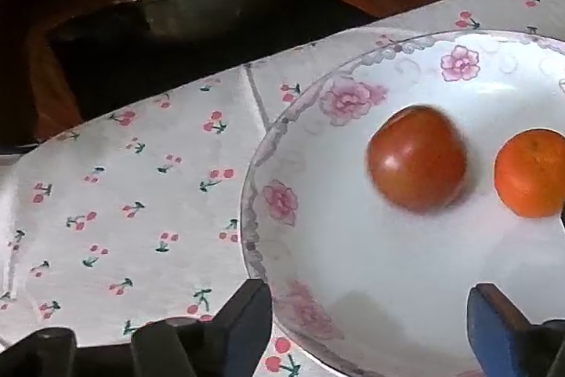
Q: Would sliding the small orange located at column 539, row 164 a little leftward in the image bring it nearer to the tomato located at column 417, row 157?
A: yes
Q: From the viewpoint of someone facing the lens, which side is the tomato located at column 417, row 157 on when compared to the small orange located at column 539, row 164, left or right?
A: right
Q: In a right-to-left scan of the image, is the cherry-print cloth located at column 108, row 231 met before or after the midpoint?
A: after
Q: If you counted objects on each side of the photo's vertical midline, which side's count, right or left, would include the cherry-print cloth located at column 108, row 231?
A: left
